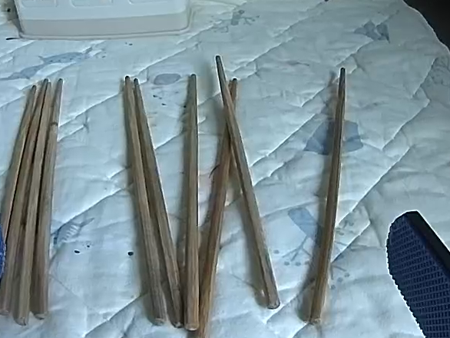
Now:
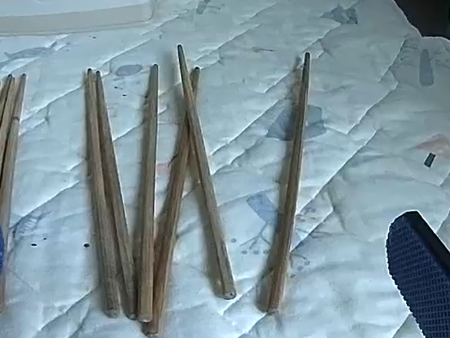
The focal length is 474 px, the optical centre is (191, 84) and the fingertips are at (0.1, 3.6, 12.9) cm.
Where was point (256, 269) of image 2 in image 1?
[298, 280]
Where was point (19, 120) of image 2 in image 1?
[57, 126]
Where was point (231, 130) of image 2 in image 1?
[269, 143]
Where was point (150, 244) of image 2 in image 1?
[194, 254]
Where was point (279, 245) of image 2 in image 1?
[319, 258]
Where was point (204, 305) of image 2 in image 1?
[248, 314]
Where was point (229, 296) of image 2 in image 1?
[272, 305]
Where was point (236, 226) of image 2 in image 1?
[278, 238]
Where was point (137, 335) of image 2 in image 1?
out of view
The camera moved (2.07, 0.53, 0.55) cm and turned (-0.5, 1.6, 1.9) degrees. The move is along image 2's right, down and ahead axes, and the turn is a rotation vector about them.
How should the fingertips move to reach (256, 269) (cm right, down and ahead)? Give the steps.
In image 1: (298, 280)
Lens distortion: too large to triangulate
Depth by eye ~ 23.7 cm
Right of the camera ~ 3.5 cm
Down from the camera ~ 9.8 cm
Offset = (right, down, depth) - fingertips = (3.5, 9.8, 23.7) - (0.1, 3.6, 12.9) = (3.4, 6.2, 10.8) cm
Between the fingers? no
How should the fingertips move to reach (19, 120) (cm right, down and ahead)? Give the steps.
In image 1: (57, 126)
Lens distortion: too large to triangulate
Depth by eye ~ 35.9 cm
Right of the camera ~ -13.7 cm
Down from the camera ~ 2.9 cm
Offset = (right, down, depth) - fingertips = (-13.7, 2.9, 35.9) - (0.1, 3.6, 12.9) = (-13.8, -0.7, 23.0) cm
Between the fingers? no
